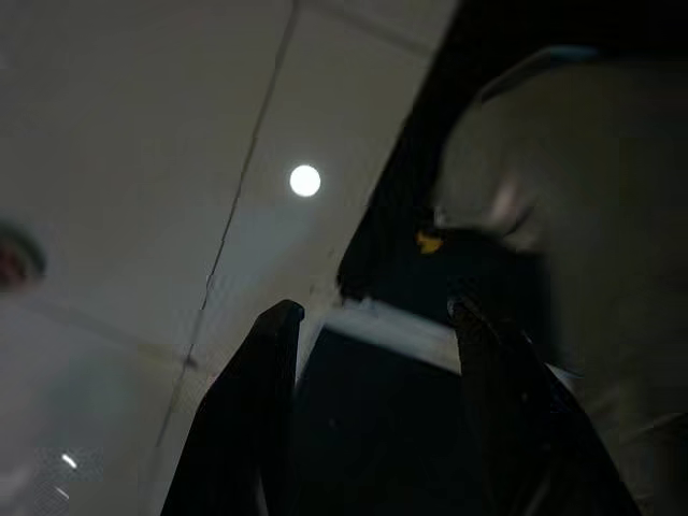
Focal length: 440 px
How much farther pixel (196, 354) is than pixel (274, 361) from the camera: 59.1 centimetres.
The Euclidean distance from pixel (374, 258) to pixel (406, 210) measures 7.9 centimetres.
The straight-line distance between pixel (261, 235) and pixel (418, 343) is 26.9 centimetres.
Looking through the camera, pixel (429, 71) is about 54.8 centimetres away.
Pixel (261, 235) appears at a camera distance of 61.5 centimetres.
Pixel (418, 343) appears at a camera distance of 62.4 centimetres.
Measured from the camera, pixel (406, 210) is 57.7 centimetres away.
